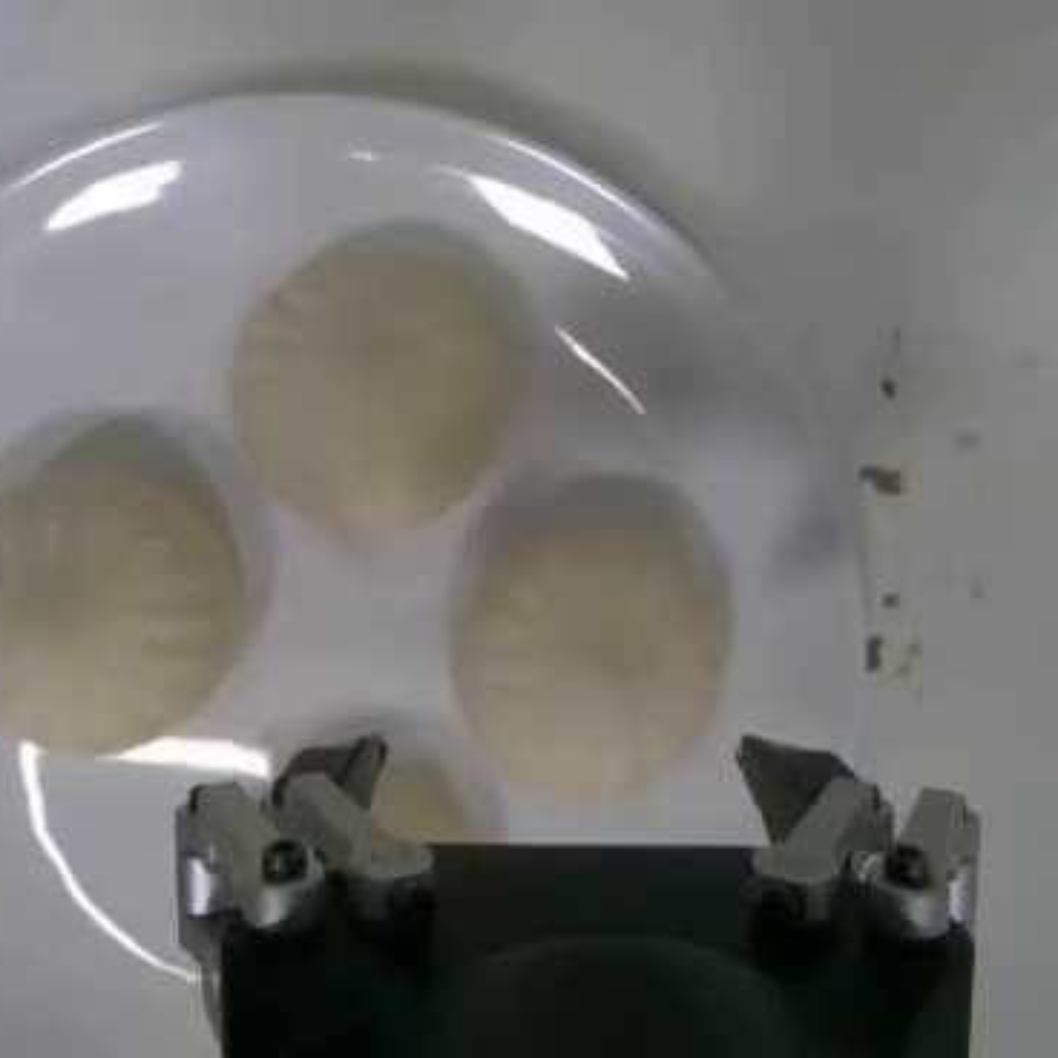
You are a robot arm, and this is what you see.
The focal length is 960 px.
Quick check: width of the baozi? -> 0.087 meters
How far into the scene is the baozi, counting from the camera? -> 0.283 meters
